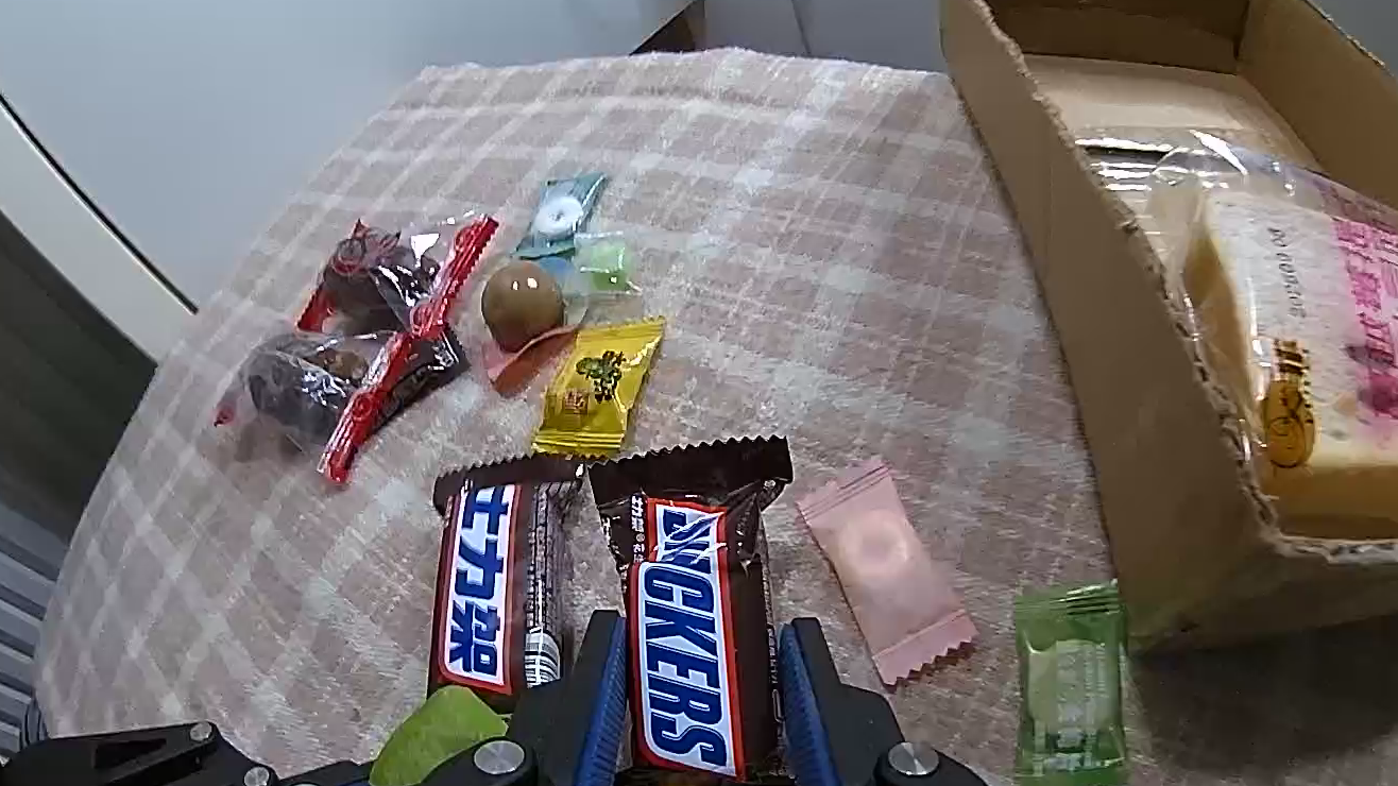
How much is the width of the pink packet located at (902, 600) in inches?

0.8 inches

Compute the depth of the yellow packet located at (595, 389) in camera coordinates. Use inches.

6.7 inches

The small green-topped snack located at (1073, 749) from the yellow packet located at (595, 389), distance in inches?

5.7 inches

